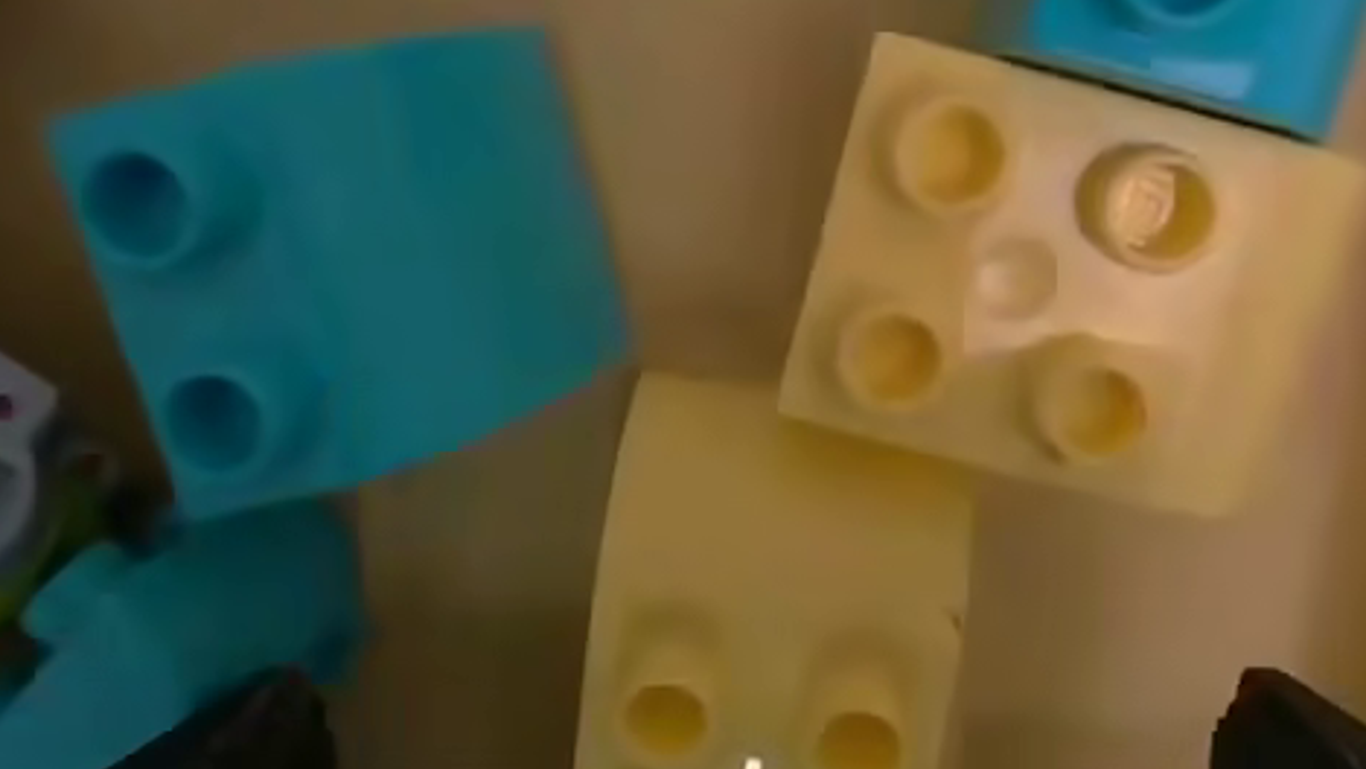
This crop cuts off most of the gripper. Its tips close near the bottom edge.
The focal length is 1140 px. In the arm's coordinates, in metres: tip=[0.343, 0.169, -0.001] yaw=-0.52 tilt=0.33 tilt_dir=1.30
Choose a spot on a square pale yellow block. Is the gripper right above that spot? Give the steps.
Square pale yellow block: pixel (1038, 269)
Going straight down, the gripper lands at: (767, 703)
Error right in the image ≈ 0.022 m
Error up in the image ≈ 0.038 m
Image right, in the arm's axes = (cos(yaw), sin(yaw)) = (cos(-0.52), sin(-0.52)) = (0.868, -0.497)
Image up, in the arm's axes = (-sin(yaw), cos(yaw)) = (0.497, 0.868)
Move = error right × image right + error up × image up = 0.022 × (0.868, -0.497) + 0.038 × (0.497, 0.868) = (0.038, 0.022) m
Target = tip + move = (0.343, 0.169) + (0.038, 0.022) = (0.381, 0.191) m
Length of the move = √(0.038² + 0.022²) = 0.044 m
Lined up (within 0.02 m)? 0.044 ≥ 0.02, so no
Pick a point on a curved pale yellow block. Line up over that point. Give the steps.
Curved pale yellow block: pixel (776, 665)
Going straight down, the gripper lands at: (767, 703)
Error right in the image ≈ 0.001 m
Error up in the image ≈ 0.003 m
Image right, in the arm's axes = (cos(yaw), sin(yaw)) = (cos(-0.52), sin(-0.52)) = (0.868, -0.497)
Image up, in the arm's axes = (-sin(yaw), cos(yaw)) = (0.497, 0.868)
Move = error right × image right + error up × image up = 0.001 × (0.868, -0.497) + 0.003 × (0.497, 0.868) = (0.002, 0.002) m
Target = tip + move = (0.343, 0.169) + (0.002, 0.002) = (0.345, 0.171) m
Length of the move = √(0.002² + 0.002²) = 0.003 m
Lined up to begin with (within 0.02 m)? 0.003 < 0.02, so yes
